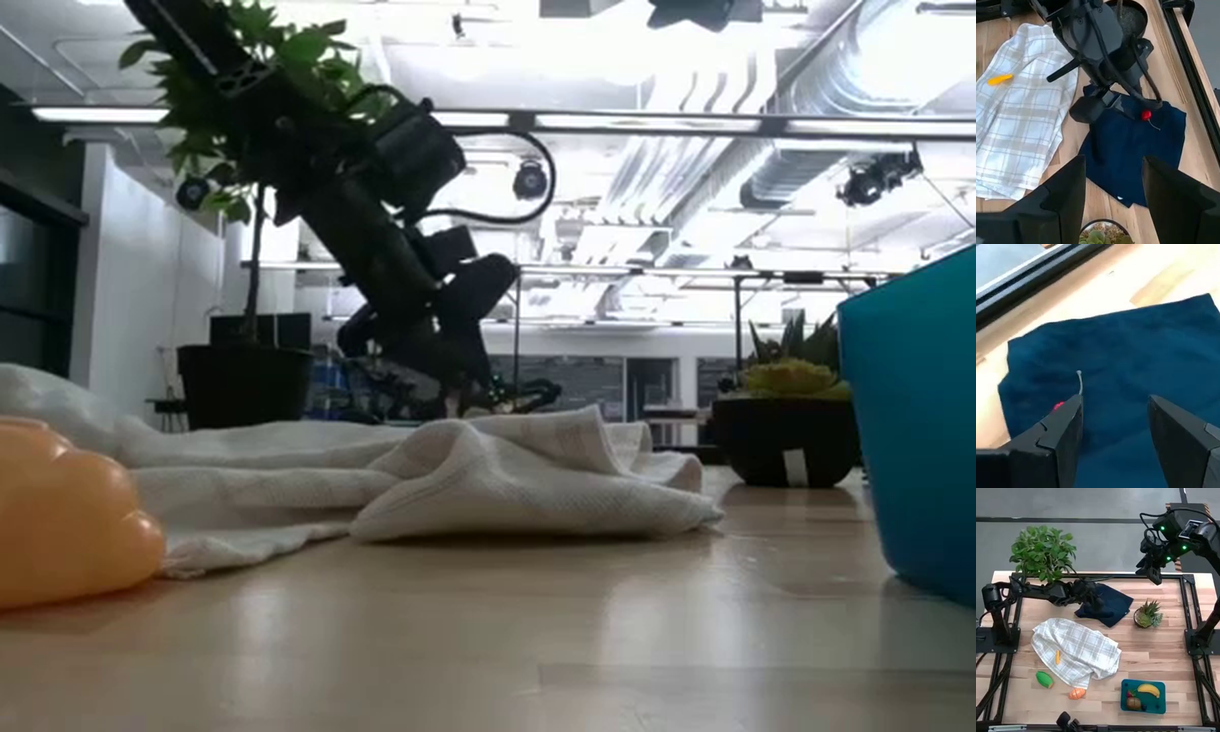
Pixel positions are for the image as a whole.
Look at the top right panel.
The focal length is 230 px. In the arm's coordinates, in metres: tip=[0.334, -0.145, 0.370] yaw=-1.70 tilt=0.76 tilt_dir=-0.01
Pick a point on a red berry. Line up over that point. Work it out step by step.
Red berry: pixel (1146, 115)
Going straight down, the gripper lands at: (1120, 205)
Gap right in the picture ≈ 0.060 m
Gap up in the picture ≈ 0.181 m
Picture right, in the arm's axes = (cos(yaw), sin(yaw)) = (cos(-1.70), sin(-1.70)) = (-0.129, -0.992)
Picture up, in the arm's axes = (-sin(yaw), cos(yaw)) = (0.992, -0.129)
Move = gap right × picture right + gap up × picture up = 0.060 × (-0.129, -0.992) + 0.181 × (0.992, -0.129) = (0.172, -0.083) m
New position = tip + move = (0.334, -0.145) + (0.172, -0.083) = (0.506, -0.228) m
Length of the move = √(0.172² + (-0.083)²) = 0.191 m
Lined up before the move (within 0.02 m)? 0.191 ≥ 0.02, so no
